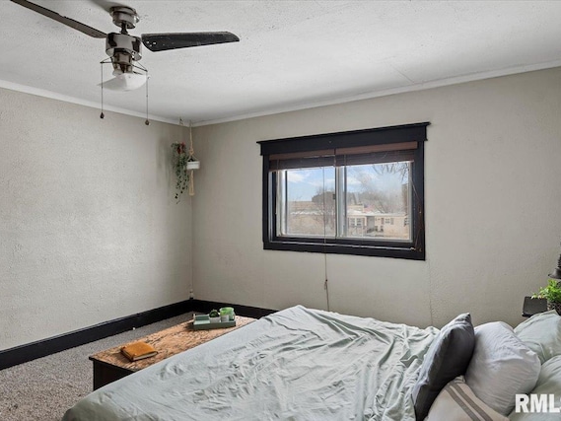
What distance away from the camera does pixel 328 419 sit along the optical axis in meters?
1.60

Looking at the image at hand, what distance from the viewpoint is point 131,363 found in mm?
2372

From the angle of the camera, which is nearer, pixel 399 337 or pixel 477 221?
pixel 399 337

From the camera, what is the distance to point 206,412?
1.64 metres

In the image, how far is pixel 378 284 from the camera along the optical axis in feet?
13.1

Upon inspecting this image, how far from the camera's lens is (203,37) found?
2.09 m

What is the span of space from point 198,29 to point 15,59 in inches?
59.8

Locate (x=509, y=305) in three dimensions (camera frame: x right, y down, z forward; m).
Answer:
(1.86, 0.77, 3.37)

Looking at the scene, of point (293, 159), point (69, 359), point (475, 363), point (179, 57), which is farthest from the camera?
point (293, 159)

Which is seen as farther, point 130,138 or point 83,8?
point 130,138

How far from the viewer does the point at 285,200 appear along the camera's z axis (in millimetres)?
4750

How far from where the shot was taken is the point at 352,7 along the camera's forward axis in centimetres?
227

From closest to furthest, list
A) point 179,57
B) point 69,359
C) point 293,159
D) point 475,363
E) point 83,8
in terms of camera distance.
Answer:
point 475,363
point 83,8
point 179,57
point 69,359
point 293,159

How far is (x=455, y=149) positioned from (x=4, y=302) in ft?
13.4

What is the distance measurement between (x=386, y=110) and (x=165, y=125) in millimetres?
2630

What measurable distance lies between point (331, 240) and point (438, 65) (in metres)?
1.95

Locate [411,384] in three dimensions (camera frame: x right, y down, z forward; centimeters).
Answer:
(57, 76, 181)

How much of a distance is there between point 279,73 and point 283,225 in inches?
74.5

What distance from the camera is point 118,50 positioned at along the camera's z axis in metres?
2.22

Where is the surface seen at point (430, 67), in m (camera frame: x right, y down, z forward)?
(1.19, -1.13, 3.27)

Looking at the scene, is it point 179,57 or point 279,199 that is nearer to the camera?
point 179,57

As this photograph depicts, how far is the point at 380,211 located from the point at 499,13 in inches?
83.0

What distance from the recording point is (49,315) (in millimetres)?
3822
